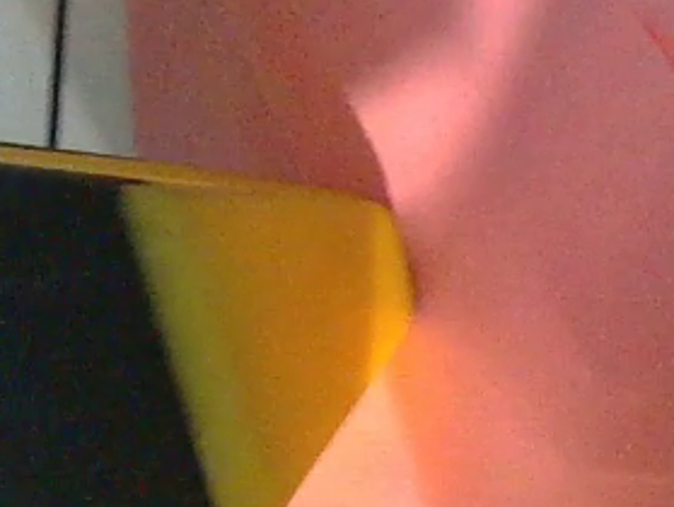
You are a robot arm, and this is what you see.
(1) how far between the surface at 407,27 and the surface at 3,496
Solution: Going straight from the surface at 407,27 to the surface at 3,496 covers 66 mm.
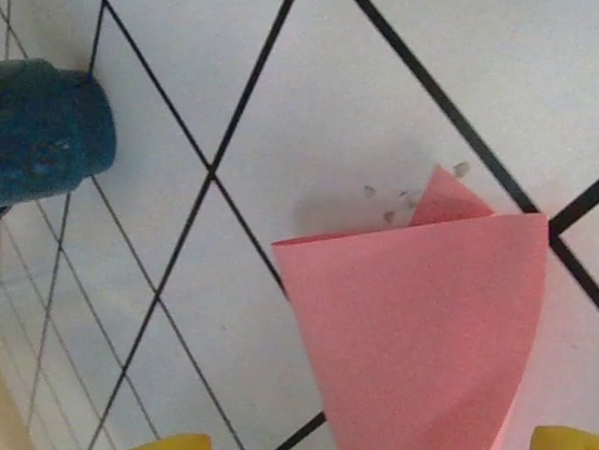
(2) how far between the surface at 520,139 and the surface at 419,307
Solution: Going straight from the surface at 520,139 to the surface at 419,307 covers 54 mm.
